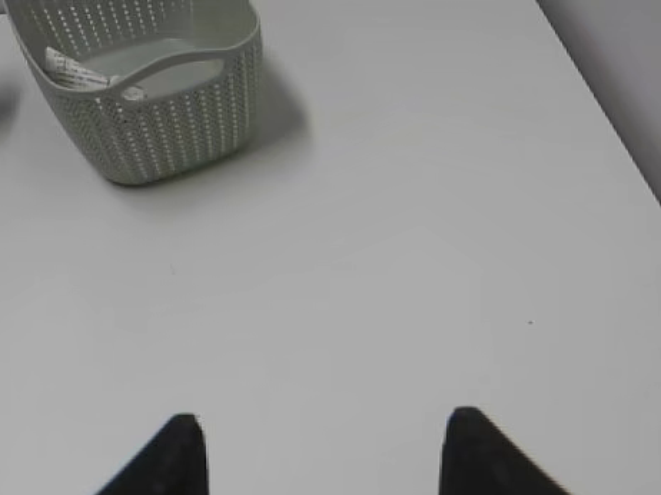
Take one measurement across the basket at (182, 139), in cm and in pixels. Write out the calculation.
Physical span ≈ 13.6 cm
Edge pixels: (43, 92), (258, 92)
Span in pixels = 258 - 43 = 215 px
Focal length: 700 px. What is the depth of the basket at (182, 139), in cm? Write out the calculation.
Distance = focal length * physical span / span in pixels = 700 * 13.6 / 215 = 44.3 cm
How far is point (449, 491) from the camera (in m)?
0.11
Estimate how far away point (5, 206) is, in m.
0.49
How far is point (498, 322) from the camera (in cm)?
41.3
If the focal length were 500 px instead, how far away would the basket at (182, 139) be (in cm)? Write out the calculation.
Distance = focal length * physical span / span in pixels = 500 * 13.6 / 215 = 31.6 cm
